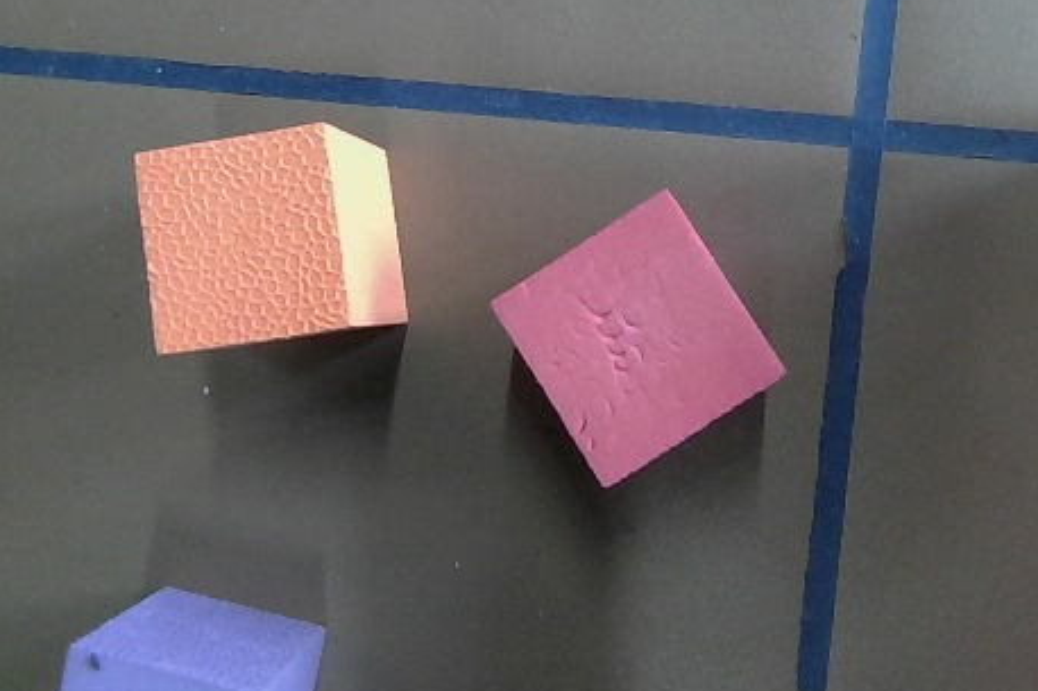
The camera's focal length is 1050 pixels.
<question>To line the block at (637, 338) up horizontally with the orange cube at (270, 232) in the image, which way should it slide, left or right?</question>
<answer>left</answer>
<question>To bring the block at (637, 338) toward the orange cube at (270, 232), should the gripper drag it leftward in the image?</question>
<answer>yes</answer>
